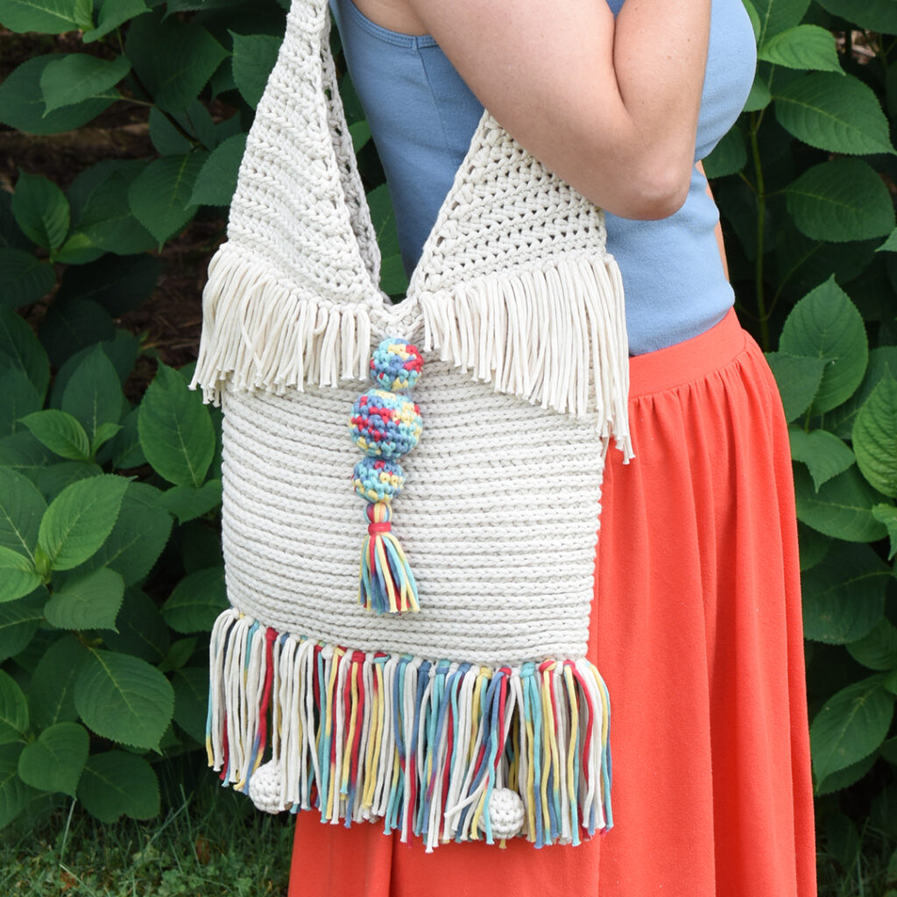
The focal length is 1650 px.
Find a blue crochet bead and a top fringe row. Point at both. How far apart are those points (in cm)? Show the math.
Blue crochet bead: at (384, 423), depth: about 135.2 cm
Top fringe row: at (459, 323), depth: about 136.1 cm
Offset in the image plane: about 10.3 cm
Depth offset = 136.1 - 135.2 = 0.9 cm
Total distance = sqrt(offset in the image plane^2 + depth offset^2) = sqrt(10.3^2 + 0.9^2) = 10.3 cm
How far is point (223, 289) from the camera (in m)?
1.460
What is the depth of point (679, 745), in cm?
152.6
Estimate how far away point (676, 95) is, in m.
1.287
